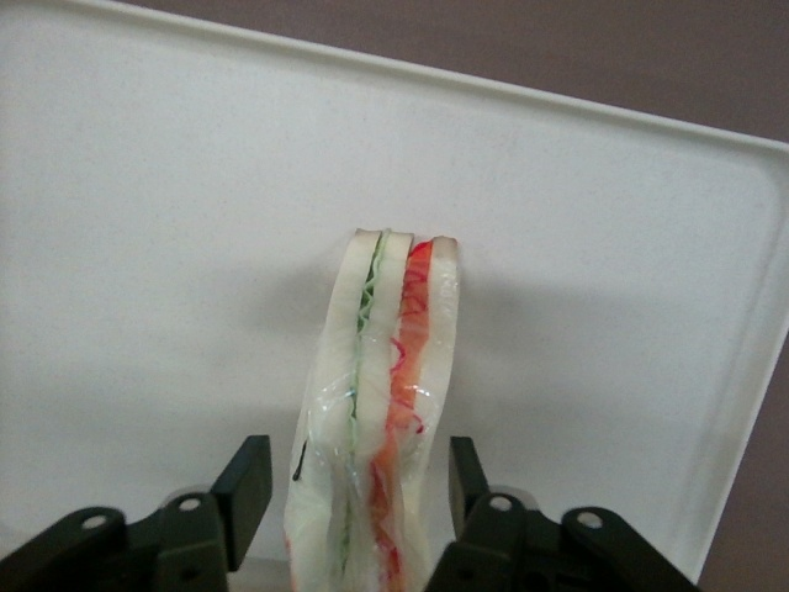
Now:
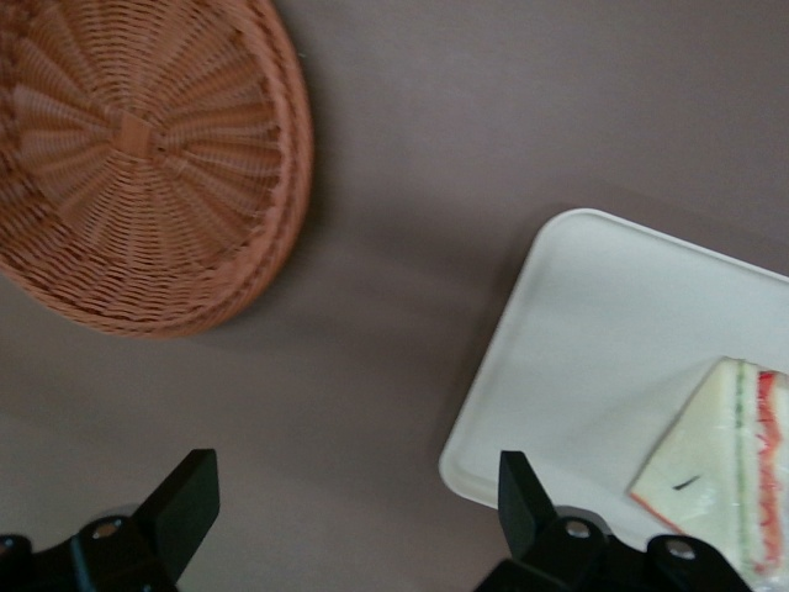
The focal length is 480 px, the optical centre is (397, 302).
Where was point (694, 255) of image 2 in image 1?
[243, 62]
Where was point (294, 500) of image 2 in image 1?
out of view
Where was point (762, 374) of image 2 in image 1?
[416, 246]
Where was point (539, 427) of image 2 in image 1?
[114, 426]
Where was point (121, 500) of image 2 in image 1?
out of view
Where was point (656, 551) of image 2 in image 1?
on the gripper
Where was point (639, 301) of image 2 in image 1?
[186, 163]
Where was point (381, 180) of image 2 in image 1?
out of view
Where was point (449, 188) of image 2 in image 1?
out of view
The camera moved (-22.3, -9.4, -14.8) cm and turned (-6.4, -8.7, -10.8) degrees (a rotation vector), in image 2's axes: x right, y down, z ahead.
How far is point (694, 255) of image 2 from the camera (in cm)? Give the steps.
In image 1: (243, 62)
Lens distortion: small
With the camera's turn undone = (243, 62) rotated by (6.4, 8.7, 10.8) degrees = (366, -20)
Disparity in x = 366 - 694 = -328 px
Pixels from centre = 366 - 397 = -31 px
Depth = (focal length · move right - pixels from centre · move ahead) / disparity = (480 · (-22.3) - (-31) · (-14.8)) / (-328) = (-10704 - 458.8) / (-328) = -11162.8 / (-328) = 34.0 cm
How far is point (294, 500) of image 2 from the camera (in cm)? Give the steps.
In image 1: out of view, so can't triangulate
Depth ≈ 46.3 cm
